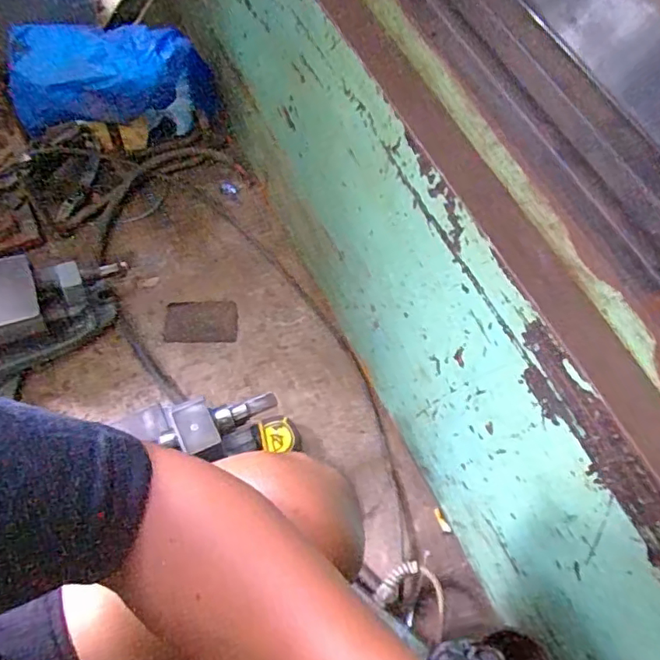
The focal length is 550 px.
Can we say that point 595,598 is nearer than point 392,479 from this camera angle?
Yes

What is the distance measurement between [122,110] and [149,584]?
2.724ft

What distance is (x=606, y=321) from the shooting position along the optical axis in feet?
1.362

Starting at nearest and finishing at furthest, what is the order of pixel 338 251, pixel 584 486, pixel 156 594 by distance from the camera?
1. pixel 156 594
2. pixel 584 486
3. pixel 338 251

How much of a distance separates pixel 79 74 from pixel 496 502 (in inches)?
33.04

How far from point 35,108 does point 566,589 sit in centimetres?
102.1

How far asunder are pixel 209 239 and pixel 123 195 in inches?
6.93

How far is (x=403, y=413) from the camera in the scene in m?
0.797

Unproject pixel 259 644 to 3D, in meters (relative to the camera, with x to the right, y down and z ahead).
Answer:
(-0.033, 0.146, 0.264)

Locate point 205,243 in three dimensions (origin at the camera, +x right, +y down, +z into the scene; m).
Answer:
(-0.226, -0.157, 0.982)

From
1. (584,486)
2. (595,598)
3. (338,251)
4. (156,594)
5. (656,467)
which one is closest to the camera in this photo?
(156,594)

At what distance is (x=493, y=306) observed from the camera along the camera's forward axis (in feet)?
1.536

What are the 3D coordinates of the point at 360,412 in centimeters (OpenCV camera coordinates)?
(4.7, 12.9, 88.1)

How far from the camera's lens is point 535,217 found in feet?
1.425

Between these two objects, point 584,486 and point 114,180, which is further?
point 114,180

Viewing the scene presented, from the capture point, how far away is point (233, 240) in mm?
995

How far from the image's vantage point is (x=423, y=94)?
479 millimetres

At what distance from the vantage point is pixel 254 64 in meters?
0.795

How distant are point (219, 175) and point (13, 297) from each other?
442 millimetres

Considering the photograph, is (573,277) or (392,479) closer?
(573,277)

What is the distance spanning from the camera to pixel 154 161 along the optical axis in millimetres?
1007

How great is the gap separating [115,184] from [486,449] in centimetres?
78.1

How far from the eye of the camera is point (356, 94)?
20.99 inches
